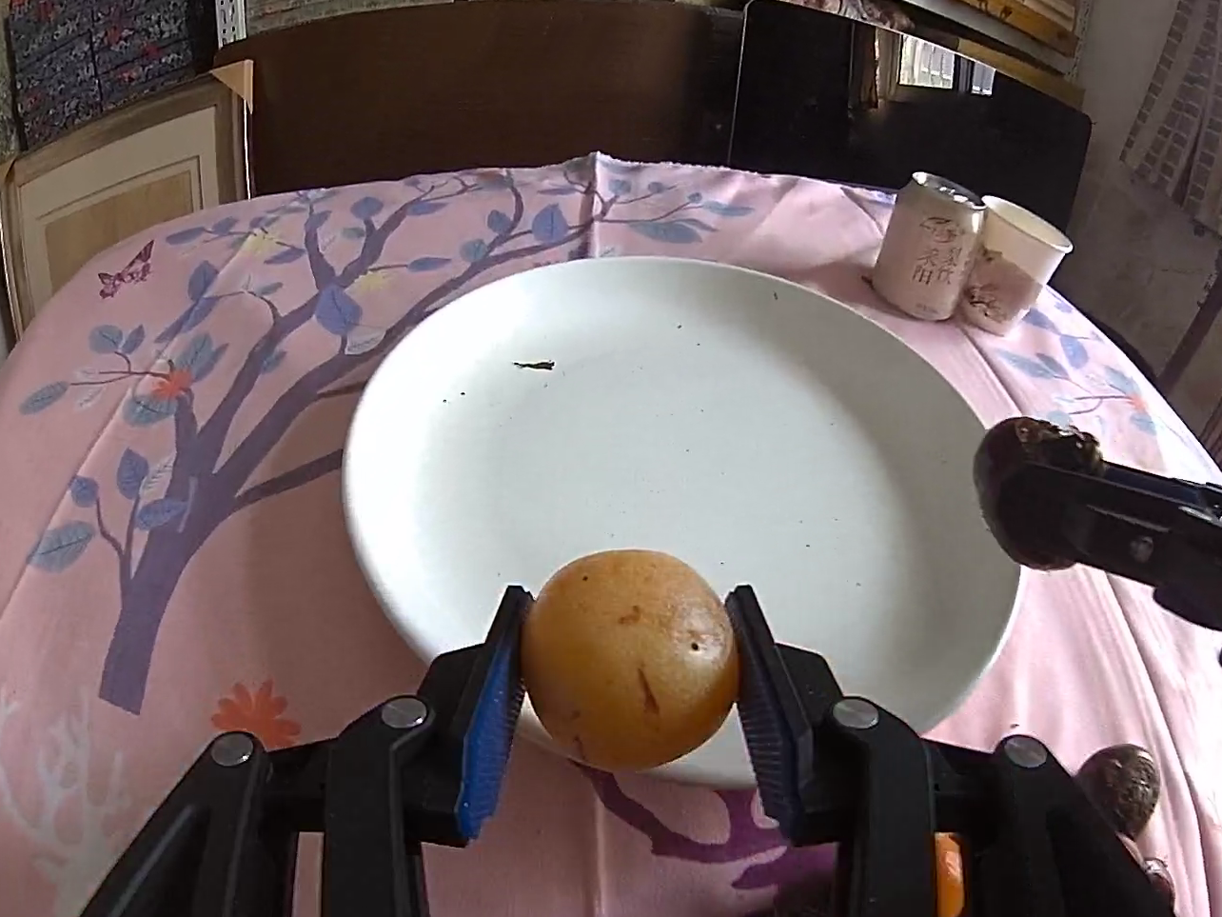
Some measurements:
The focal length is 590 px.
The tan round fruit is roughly 38mm across.
